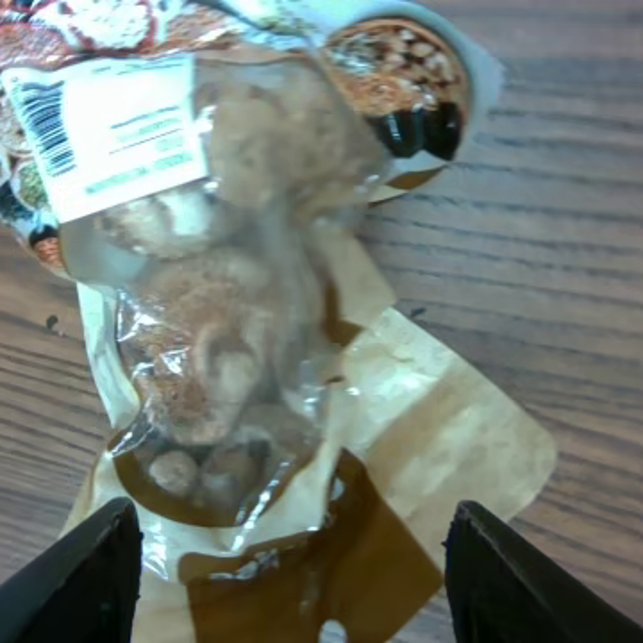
A gripper closing on the label needs an opening of about 1.5 inches.
The range from the camera to the barcode seen at (40,97) is 5.3 inches.
